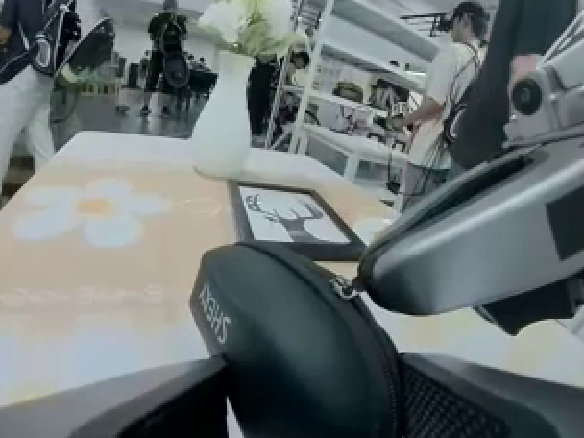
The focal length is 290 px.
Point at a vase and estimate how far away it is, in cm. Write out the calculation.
Location: (219, 133)
Opposite edges: (201, 114), (249, 115)
Size in pixels = sqrt((249 - 201)^2 + (115 - 114)^2) = 48 px
Physical size ≈ 7.8 cm
Distance = focal length * physical size / size in pixels = 290 * 7.8 / 48 = 47.1 cm
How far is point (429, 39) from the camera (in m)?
2.43
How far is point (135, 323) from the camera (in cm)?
17.3
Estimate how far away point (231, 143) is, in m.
0.46
